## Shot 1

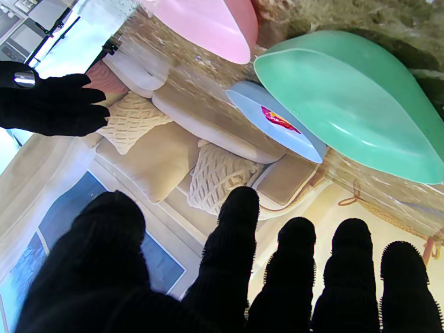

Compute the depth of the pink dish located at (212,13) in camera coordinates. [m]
0.219 meters
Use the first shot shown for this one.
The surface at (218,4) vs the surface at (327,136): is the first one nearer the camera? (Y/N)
Y
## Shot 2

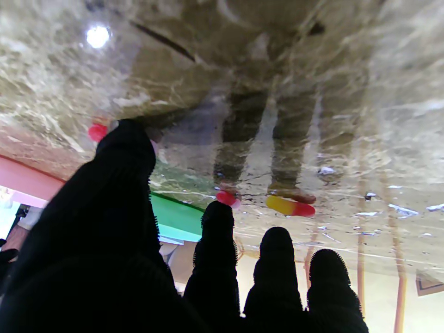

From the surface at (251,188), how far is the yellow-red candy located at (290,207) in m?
0.027 meters
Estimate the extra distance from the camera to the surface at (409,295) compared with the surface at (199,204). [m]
0.274 meters
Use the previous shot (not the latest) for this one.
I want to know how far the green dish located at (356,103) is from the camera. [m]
0.197 meters
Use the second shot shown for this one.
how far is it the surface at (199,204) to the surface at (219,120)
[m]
0.134 meters
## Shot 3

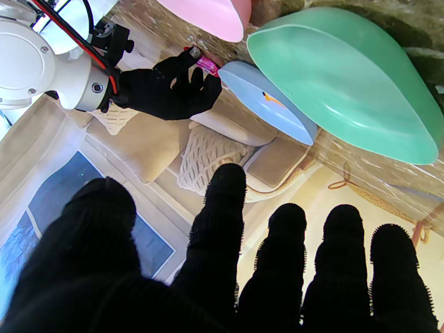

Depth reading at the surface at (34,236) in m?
0.881 meters
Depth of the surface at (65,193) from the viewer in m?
0.906 meters
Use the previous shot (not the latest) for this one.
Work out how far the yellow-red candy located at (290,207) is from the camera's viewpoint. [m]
0.155 meters
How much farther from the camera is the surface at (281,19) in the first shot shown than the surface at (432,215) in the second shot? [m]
0.037 meters
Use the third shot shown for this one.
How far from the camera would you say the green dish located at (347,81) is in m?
0.197 meters
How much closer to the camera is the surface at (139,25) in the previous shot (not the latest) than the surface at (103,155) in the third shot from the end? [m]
0.859 meters
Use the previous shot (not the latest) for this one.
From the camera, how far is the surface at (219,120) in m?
0.090 meters
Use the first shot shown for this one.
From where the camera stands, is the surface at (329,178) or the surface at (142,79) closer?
the surface at (329,178)
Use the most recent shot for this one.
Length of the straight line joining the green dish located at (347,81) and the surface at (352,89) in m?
0.010 meters
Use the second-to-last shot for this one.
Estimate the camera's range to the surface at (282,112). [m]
0.080 meters
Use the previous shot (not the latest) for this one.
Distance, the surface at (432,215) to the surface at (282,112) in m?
0.116 meters
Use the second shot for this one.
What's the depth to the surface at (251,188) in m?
0.150 meters
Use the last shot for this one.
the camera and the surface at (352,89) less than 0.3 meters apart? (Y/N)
Y
